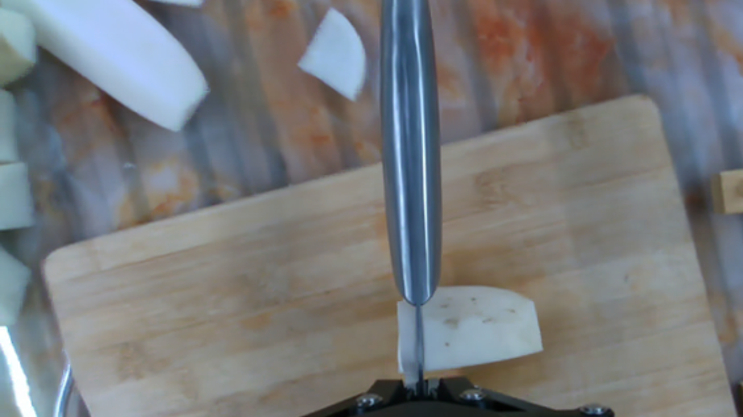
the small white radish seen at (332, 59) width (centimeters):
3.3
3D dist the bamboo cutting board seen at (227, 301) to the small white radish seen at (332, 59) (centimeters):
14.1
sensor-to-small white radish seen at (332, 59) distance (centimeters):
32.1
